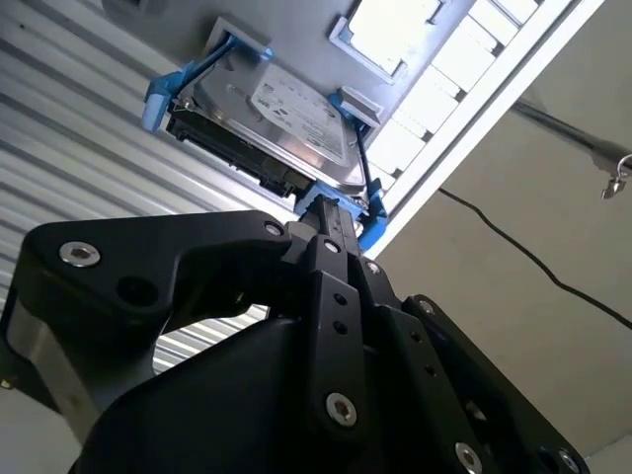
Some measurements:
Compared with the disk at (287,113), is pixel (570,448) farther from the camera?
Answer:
no
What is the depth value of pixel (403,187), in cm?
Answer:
approx. 36 centimetres
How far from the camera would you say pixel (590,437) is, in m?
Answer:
approx. 2.15 metres
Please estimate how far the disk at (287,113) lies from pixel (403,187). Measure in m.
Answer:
approx. 0.17 metres
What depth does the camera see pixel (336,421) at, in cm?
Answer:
approx. 6 centimetres
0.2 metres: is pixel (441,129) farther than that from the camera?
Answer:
yes
